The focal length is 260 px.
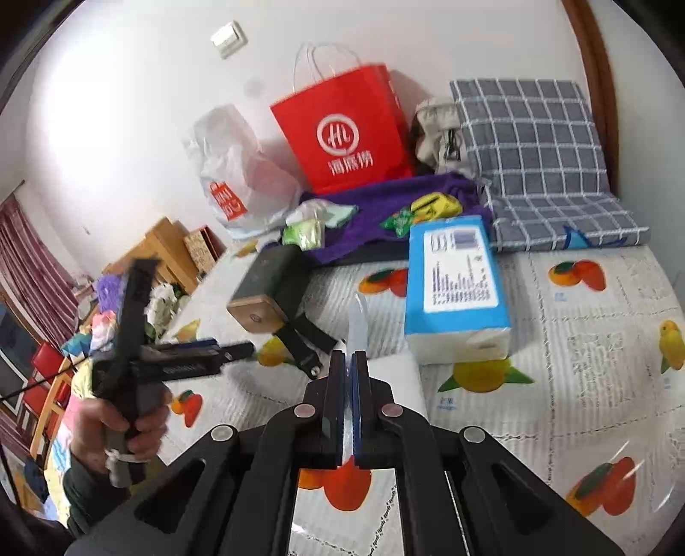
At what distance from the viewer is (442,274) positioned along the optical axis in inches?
9.15

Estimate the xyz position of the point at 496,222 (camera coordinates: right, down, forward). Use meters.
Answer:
(0.195, -0.091, 0.299)

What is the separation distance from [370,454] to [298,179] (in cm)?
63.9

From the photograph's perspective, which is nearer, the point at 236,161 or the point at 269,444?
the point at 269,444

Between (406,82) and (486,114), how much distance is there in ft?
0.74

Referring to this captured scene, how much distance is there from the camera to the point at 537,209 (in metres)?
0.30

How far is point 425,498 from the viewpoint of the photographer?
1.69 inches

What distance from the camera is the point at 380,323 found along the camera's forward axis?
0.30 metres

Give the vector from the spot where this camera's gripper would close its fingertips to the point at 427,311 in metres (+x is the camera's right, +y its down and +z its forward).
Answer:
(0.065, -0.020, 0.082)

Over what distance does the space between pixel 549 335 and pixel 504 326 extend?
8.1 centimetres

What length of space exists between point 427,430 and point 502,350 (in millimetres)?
172

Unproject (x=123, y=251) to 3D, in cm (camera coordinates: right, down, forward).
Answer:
(-138.4, -24.7, 117.6)

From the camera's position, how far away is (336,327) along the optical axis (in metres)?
0.32

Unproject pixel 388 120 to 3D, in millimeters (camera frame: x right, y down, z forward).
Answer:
(74, -310, 402)

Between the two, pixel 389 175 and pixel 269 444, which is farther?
pixel 389 175

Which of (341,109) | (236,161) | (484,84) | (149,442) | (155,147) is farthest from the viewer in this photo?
(155,147)

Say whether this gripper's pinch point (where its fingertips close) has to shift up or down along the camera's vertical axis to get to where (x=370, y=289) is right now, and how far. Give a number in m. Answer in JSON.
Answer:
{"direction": "up", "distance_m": 0.039}

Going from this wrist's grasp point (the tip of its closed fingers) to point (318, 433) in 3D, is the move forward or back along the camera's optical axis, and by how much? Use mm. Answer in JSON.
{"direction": "back", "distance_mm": 56}

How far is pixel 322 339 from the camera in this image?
30.6 centimetres

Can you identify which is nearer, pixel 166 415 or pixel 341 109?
pixel 166 415

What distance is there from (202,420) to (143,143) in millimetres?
1005

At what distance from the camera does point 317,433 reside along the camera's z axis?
0.239 ft

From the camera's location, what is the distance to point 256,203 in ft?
1.73

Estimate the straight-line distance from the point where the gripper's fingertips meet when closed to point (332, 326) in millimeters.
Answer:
194

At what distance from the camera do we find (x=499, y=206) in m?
0.32

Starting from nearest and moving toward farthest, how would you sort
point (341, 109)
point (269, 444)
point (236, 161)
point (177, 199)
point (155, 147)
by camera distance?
1. point (269, 444)
2. point (341, 109)
3. point (236, 161)
4. point (155, 147)
5. point (177, 199)

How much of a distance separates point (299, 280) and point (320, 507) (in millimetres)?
291
